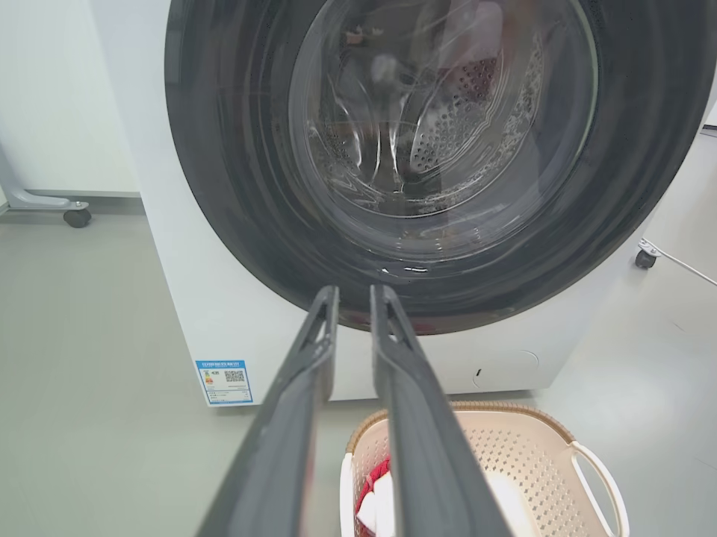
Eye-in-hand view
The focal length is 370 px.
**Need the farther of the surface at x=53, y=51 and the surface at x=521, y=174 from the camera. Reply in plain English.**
The more distant is the surface at x=53, y=51.

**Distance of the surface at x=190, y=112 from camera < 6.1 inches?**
no

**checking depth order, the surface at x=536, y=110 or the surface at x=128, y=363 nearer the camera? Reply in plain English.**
The surface at x=536, y=110 is nearer.

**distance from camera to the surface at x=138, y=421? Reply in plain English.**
That's 22.1 inches.

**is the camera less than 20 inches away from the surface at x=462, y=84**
yes

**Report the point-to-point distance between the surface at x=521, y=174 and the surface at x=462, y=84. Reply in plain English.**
About 5.0 inches apart.

